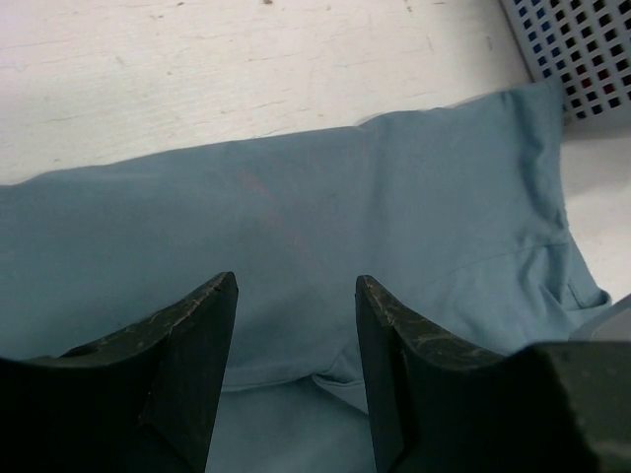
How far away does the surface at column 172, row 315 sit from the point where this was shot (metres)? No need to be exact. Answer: 0.10 metres
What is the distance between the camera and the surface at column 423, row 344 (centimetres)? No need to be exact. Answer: 8 centimetres
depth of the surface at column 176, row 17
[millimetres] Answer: 226 millimetres
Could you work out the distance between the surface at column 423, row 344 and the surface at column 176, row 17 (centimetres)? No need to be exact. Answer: 23 centimetres
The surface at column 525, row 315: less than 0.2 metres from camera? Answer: no
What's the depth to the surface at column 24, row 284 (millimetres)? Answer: 183 millimetres
